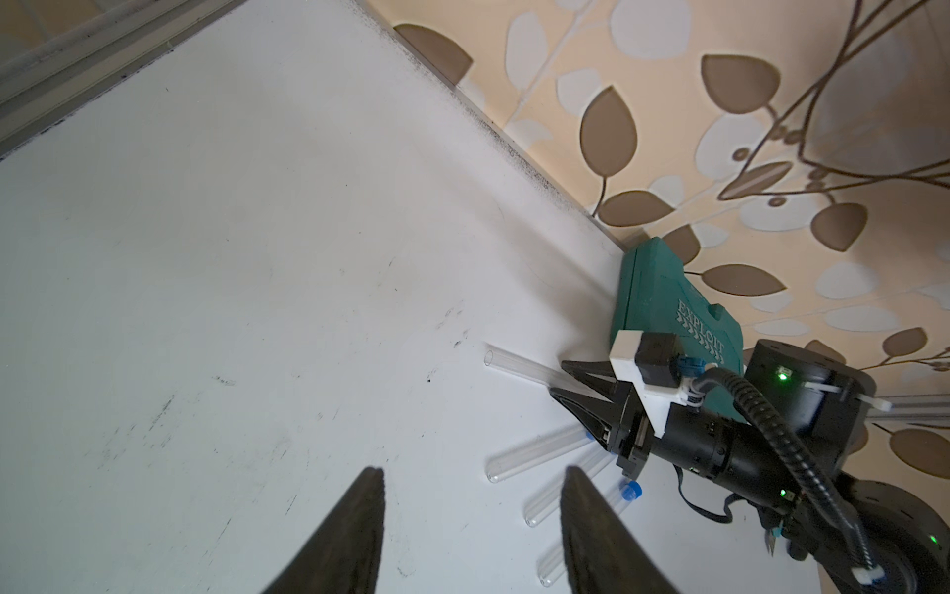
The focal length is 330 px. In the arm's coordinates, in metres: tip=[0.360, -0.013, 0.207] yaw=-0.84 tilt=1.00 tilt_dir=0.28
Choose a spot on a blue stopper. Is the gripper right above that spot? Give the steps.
Blue stopper: at (631, 492)
Spot straight below the gripper: (329, 460)
Gap right in the image ≈ 0.329 m
Gap up in the image ≈ -0.039 m
Image right, in the arm's axes = (cos(yaw), sin(yaw)) = (cos(-0.84), sin(-0.84)) = (0.667, -0.745)
Image up, in the arm's axes = (-sin(yaw), cos(yaw)) = (0.745, 0.667)
Move = gap right × image right + gap up × image up = 0.329 × (0.667, -0.745) + (-0.039) × (0.745, 0.667) = (0.190, -0.271) m
Goal = tip + move = (0.360, -0.013) + (0.190, -0.271) = (0.550, -0.284) m
Distance to move = √(0.190² + (-0.271)²) = 0.331 m
Lined up (within 0.02 m)? 0.331 ≥ 0.02, so no
